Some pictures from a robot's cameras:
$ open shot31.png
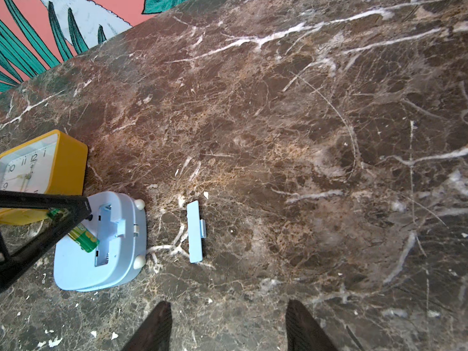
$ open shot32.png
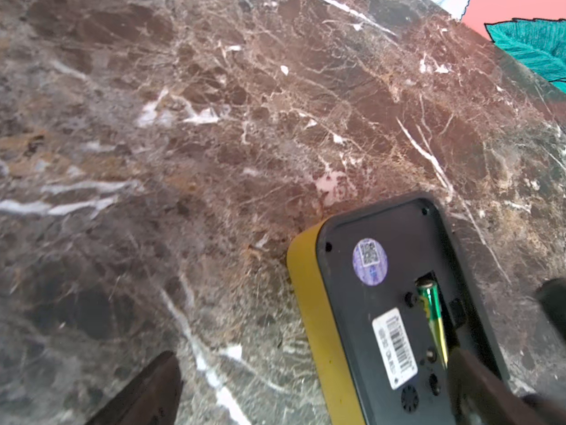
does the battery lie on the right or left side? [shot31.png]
left

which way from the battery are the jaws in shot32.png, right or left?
left

